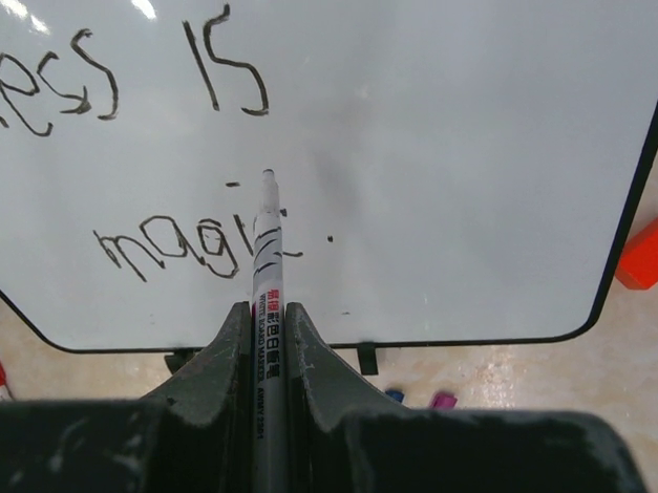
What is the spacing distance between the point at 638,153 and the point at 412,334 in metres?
0.167

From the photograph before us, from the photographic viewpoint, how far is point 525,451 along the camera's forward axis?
34mm

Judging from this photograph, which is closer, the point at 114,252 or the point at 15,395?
the point at 114,252

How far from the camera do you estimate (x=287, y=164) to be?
0.232 meters

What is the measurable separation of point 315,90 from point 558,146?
0.114 metres

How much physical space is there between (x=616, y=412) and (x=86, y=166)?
38.1cm

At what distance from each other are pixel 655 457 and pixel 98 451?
400 mm

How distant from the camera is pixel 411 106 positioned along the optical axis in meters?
0.207

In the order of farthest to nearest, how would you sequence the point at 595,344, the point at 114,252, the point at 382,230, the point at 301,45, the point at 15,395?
the point at 15,395, the point at 595,344, the point at 114,252, the point at 382,230, the point at 301,45

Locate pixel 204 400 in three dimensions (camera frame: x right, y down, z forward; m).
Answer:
(-0.020, 0.025, 0.071)

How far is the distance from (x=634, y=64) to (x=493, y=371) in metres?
0.225

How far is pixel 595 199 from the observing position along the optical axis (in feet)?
0.772

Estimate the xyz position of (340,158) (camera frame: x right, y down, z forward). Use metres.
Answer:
(0.005, -0.043, 0.227)

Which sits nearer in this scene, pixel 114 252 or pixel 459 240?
pixel 459 240

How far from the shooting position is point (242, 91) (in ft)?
0.675

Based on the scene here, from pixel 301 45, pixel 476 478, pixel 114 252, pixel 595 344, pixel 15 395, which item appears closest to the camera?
pixel 476 478

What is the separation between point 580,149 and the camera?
8.55 inches

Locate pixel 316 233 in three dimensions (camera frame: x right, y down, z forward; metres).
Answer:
(-0.008, -0.008, 0.263)

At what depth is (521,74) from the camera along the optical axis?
0.195 metres

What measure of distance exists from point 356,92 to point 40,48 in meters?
0.146

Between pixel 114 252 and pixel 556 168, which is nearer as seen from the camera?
pixel 556 168

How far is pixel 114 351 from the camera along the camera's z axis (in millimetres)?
368

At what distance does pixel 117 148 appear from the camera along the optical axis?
230 millimetres
